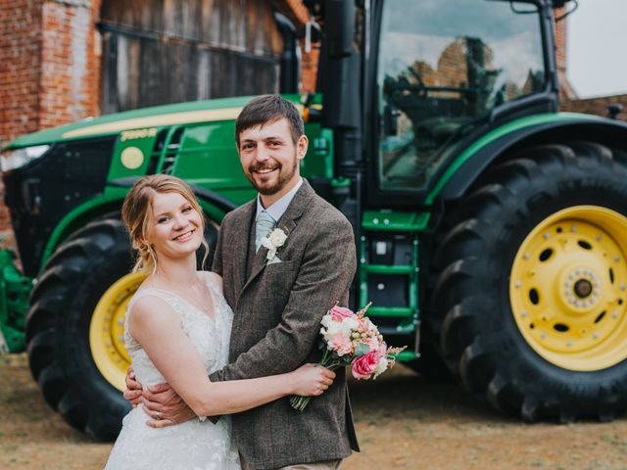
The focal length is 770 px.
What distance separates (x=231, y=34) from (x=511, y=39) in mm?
5637

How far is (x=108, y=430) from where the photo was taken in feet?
13.4

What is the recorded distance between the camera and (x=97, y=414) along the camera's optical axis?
407cm

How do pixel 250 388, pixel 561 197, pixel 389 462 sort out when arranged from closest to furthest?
pixel 250 388, pixel 389 462, pixel 561 197

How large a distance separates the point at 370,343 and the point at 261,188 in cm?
52

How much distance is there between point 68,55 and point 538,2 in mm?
5289

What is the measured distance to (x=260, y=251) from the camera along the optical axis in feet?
6.89

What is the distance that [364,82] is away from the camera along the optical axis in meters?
4.46

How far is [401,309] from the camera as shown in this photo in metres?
4.30

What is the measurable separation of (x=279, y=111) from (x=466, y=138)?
2.75 meters

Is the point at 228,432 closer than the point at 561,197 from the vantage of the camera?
Yes

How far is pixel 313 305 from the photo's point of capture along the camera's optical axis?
1.99 metres

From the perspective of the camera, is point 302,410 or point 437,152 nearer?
point 302,410

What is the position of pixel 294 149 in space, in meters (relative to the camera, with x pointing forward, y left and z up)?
(2.11, 0.05, 0.24)

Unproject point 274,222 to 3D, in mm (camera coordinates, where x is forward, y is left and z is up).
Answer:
(2150, 109, 34)

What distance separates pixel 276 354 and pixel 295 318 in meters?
0.10

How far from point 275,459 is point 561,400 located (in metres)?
2.78

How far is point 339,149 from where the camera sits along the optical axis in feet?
14.3

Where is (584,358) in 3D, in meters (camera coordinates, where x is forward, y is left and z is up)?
(4.51, -1.59, -0.73)

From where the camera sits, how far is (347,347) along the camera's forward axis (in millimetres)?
1947

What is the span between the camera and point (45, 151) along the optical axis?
470cm

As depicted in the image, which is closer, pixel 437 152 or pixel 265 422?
pixel 265 422

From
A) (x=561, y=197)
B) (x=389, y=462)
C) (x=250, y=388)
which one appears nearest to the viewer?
(x=250, y=388)
